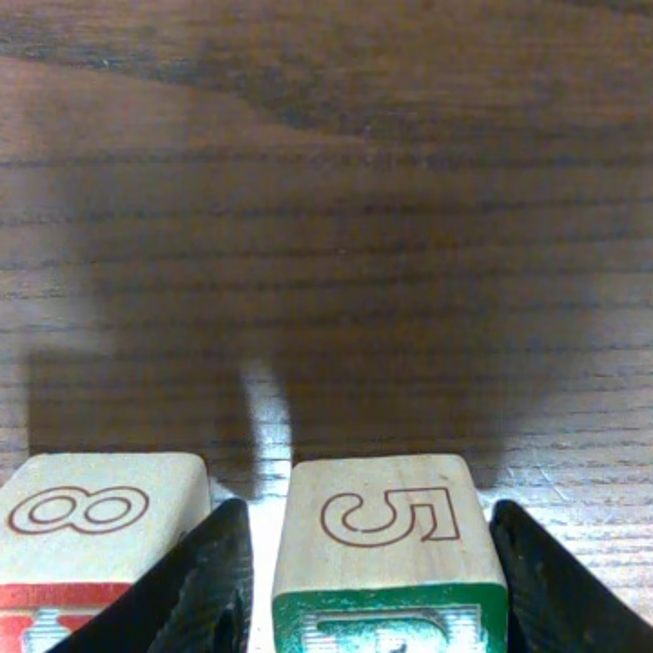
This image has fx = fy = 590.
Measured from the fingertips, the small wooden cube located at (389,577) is 2.2 centimeters away.
